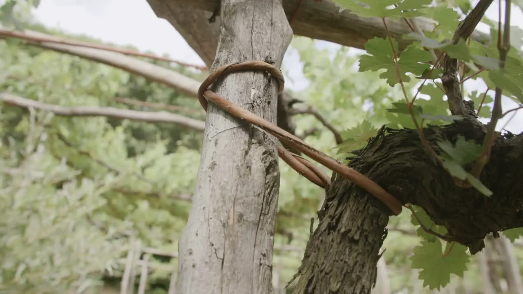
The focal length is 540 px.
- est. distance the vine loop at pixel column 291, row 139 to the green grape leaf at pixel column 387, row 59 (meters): 0.192
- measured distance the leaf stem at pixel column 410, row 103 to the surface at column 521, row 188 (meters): 0.193
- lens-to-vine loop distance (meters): 0.754
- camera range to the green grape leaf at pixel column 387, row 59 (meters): 0.802
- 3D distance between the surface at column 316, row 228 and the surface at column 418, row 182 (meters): 0.157
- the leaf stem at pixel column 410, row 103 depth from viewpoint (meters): 0.707
